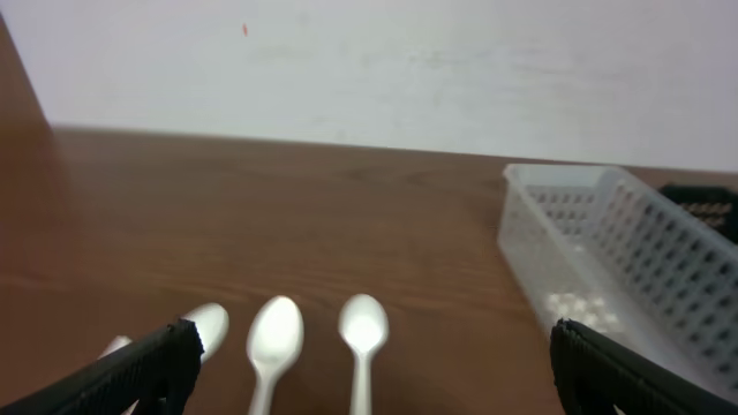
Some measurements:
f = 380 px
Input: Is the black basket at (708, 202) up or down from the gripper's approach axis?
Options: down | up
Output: down
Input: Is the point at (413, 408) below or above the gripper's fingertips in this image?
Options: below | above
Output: below
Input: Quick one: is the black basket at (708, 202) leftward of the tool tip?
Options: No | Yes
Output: No
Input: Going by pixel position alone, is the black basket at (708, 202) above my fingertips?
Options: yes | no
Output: yes
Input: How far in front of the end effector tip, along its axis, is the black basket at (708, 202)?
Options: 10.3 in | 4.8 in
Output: 10.3 in
